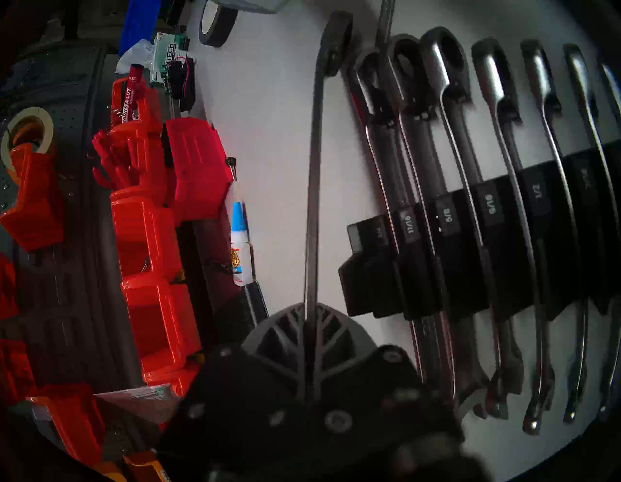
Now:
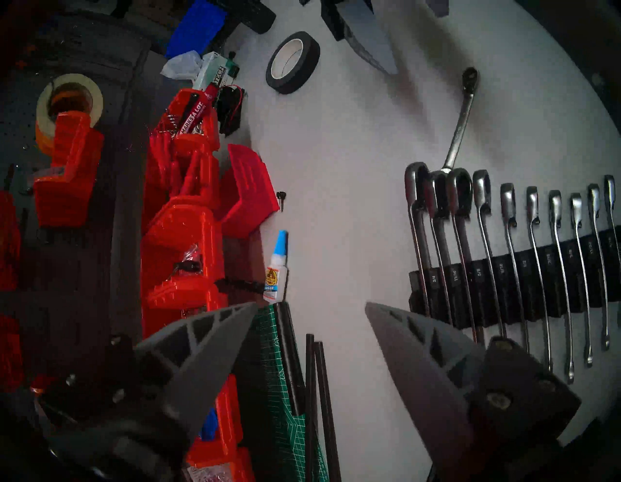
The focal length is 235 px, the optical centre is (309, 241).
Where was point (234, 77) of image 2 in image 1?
[186, 49]
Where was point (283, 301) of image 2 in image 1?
[254, 283]
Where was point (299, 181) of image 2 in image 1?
[247, 137]
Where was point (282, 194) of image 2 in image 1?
[232, 160]
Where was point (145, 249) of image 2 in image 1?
[121, 250]
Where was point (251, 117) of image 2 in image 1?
[203, 84]
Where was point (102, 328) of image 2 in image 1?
[100, 333]
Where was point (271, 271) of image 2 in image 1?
[233, 251]
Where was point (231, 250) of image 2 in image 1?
[211, 233]
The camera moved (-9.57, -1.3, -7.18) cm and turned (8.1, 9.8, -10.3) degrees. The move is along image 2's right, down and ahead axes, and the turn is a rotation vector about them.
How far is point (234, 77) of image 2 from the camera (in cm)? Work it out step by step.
Same point in image 1: (186, 49)
Lens distortion: too large to triangulate
Depth: about 54.4 cm
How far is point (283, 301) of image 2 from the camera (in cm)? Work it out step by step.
Same point in image 1: (254, 283)
Lens distortion: small
Without the rotation = (254, 283) rotated by (-8.1, -9.8, 10.3) degrees = (196, 306)
Parallax in x = 196 - 283 = -87 px
Pixels from centre = 196 - 309 = -113 px
Depth = (focal length * move right - pixels from centre * move ahead) / parallax = (235 * (-9.57) - (-113) * (-7.18)) / (-87) = (-2248.95 - 811.34) / (-87) = -3060.29 / (-87) = 35.2 cm
